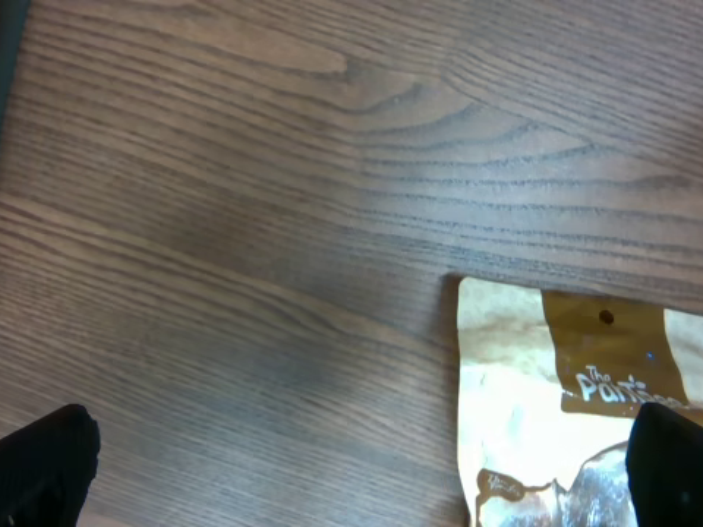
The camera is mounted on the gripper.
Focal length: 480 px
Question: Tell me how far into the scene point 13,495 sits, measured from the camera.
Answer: 0.068 meters

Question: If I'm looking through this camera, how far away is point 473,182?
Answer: 0.248 meters

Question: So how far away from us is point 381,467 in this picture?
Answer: 0.266 meters

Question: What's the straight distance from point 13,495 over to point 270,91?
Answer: 0.214 meters

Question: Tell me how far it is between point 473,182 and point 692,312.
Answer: 0.138 meters

